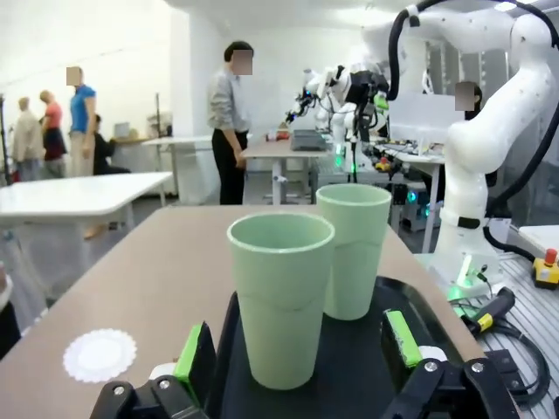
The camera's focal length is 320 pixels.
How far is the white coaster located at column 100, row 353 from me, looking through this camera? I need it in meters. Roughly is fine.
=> From the viewpoint of this photo, the white coaster located at column 100, row 353 is 0.31m away.
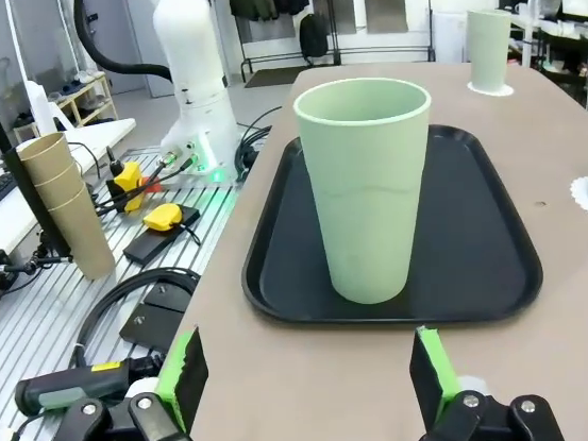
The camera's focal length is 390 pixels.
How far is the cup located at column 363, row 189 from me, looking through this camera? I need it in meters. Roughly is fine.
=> From the viewpoint of this photo, the cup located at column 363, row 189 is 0.23m away.
